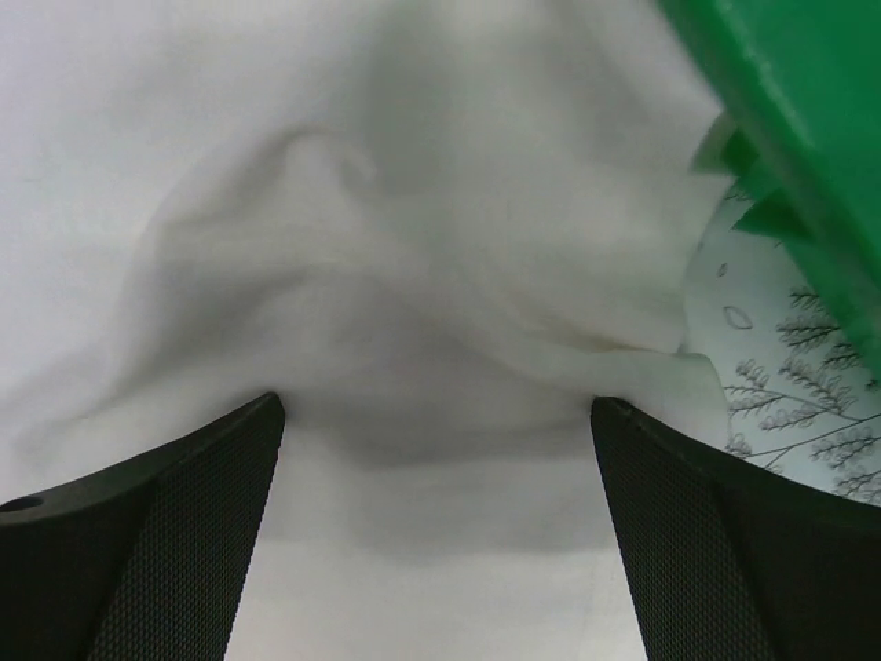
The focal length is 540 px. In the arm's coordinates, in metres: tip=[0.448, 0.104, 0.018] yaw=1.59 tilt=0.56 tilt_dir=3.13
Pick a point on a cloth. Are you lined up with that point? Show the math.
Cloth: pixel (432, 237)
Going straight down, the gripper lands at: (435, 396)
Error right in the image ≈ 0.000 m
Error up in the image ≈ 0.046 m
Image right, in the arm's axes = (cos(yaw), sin(yaw)) = (cos(1.59), sin(1.59)) = (-0.019, 1.000)
Image up, in the arm's axes = (-sin(yaw), cos(yaw)) = (-1.000, -0.019)
Move = error right · image right + error up · image up = 0.000 · (-0.019, 1.000) + 0.046 · (-1.000, -0.019) = (-0.046, -0.001) m
Goal = tip + move = (0.448, 0.104) + (-0.046, -0.001) = (0.402, 0.103) m
Distance to move = √((-0.046)² + (-0.001)²) = 0.046 m
Lined up (within 0.02 m)? 0.046 ≥ 0.02, so no
